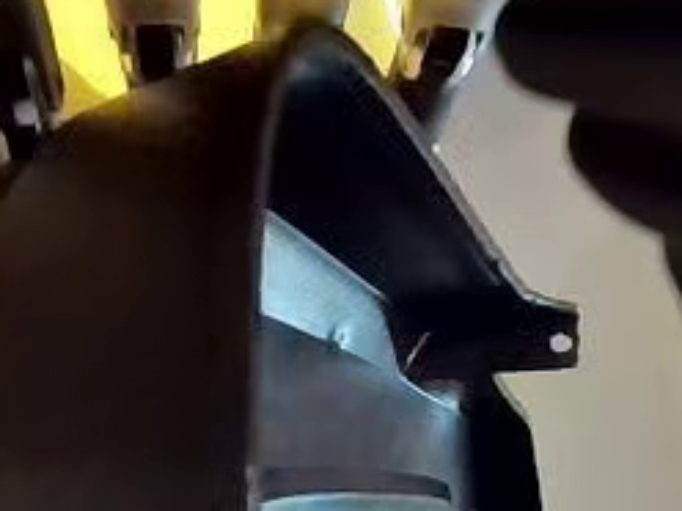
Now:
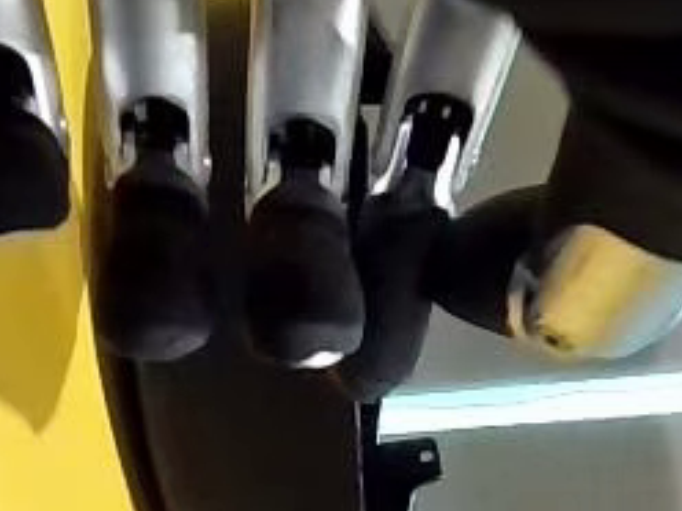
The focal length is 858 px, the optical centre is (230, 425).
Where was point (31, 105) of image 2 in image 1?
moved
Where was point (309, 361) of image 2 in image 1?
moved
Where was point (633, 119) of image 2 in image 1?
on the gripper
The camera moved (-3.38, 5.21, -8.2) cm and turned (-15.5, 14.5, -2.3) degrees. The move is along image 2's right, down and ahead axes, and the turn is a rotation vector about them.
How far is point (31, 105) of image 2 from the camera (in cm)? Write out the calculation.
Match in image 1: it moved, so can't triangulate
Estimated depth ≈ 10.0 cm
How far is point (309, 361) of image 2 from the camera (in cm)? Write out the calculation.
Match in image 1: it moved, so can't triangulate
Estimated depth ≈ 10.0 cm
